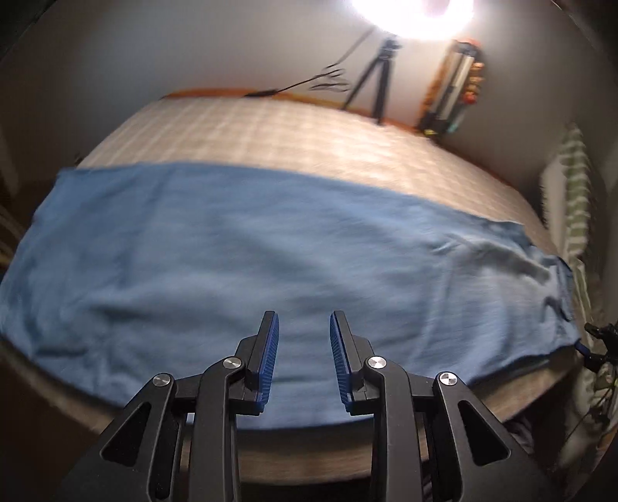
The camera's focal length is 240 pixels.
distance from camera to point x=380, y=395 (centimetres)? From the viewpoint of this photo, point x=380, y=395 is 6.1 centimetres away.
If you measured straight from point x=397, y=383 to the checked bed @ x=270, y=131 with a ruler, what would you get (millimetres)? A straight line from point x=397, y=383 to the checked bed @ x=270, y=131 would be 294 millimetres long.
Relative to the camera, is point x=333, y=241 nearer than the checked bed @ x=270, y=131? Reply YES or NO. YES.
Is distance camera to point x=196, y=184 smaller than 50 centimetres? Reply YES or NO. YES.
